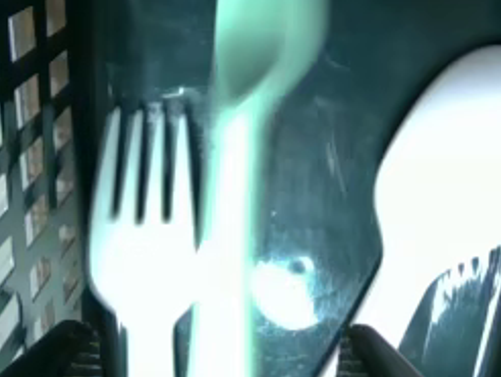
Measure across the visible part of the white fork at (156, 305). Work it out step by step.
Real size ≈ 2.0 cm
Edges: (106, 305), (188, 305)
Size in pixels = 188 - 106 = 82 px
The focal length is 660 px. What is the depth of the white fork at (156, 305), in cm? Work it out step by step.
Distance = focal length · real size / size in pixels = 660 · 2.0 / 82 = 16.1 cm
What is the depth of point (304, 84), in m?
0.146
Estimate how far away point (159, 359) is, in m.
0.169
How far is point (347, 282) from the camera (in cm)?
16.4
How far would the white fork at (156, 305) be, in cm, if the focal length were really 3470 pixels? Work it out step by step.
Distance = focal length · real size / size in pixels = 3470 · 2.0 / 82 = 84.6 cm
